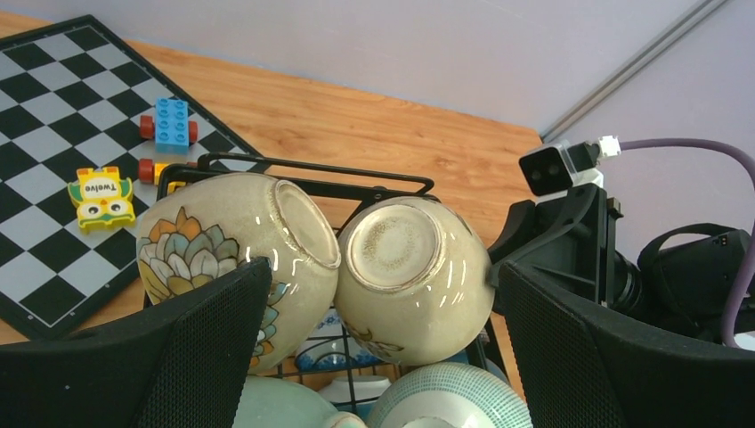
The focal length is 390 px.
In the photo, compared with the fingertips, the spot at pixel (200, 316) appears lower.
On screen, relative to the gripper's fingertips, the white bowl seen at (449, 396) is lower.
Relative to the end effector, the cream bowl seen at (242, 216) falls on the left.
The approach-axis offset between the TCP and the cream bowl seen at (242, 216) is 3.2 cm.
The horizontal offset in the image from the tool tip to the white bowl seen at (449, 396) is 3.6 cm to the right.
